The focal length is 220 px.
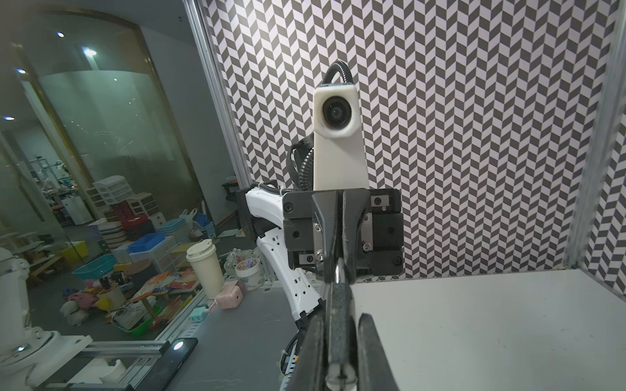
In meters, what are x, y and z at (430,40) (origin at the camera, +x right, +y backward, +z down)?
(0.233, -0.538, -0.389)

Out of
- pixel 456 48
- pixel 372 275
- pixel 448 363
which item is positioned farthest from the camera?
pixel 456 48

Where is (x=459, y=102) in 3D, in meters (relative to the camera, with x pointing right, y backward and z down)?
(0.330, -0.579, -0.264)

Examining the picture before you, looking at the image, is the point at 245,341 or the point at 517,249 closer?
the point at 245,341

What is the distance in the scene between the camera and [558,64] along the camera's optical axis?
52.6 cm

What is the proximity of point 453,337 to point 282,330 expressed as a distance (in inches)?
17.45

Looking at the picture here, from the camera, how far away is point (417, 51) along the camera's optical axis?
0.549 meters

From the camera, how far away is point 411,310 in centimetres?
61.0

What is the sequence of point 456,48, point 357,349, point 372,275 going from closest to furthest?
1. point 357,349
2. point 372,275
3. point 456,48

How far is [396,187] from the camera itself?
2.233ft

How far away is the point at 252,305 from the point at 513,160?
901 millimetres

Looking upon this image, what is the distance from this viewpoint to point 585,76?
529 mm

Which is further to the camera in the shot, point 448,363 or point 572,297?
point 572,297

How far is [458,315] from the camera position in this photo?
1.874 ft

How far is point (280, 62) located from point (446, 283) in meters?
0.780

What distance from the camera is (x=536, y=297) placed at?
580 millimetres

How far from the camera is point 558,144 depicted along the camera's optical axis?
1.934ft

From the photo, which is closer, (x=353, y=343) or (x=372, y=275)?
(x=353, y=343)

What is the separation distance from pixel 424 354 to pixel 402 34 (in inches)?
28.48

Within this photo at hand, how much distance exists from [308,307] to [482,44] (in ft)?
2.334

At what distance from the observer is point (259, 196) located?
0.444 meters

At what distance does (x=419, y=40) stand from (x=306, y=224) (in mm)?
592

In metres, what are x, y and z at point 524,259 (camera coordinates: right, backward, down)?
(0.622, -0.717, 0.162)
